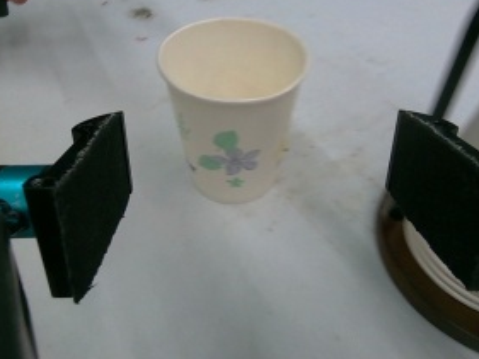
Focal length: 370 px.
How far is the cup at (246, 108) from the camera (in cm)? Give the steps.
Physical size ≈ 9.5 cm
Edge pixels: (220, 19), (270, 187)
Size in pixels = √((270 - 220)² + (187 - 19)²) = 175 px
Distance = focal length × physical size / size in pixels = 370 × 9.5 / 175 = 20.1 cm
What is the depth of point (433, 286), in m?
0.163
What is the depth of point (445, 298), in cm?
16.0
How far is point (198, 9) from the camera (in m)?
0.393
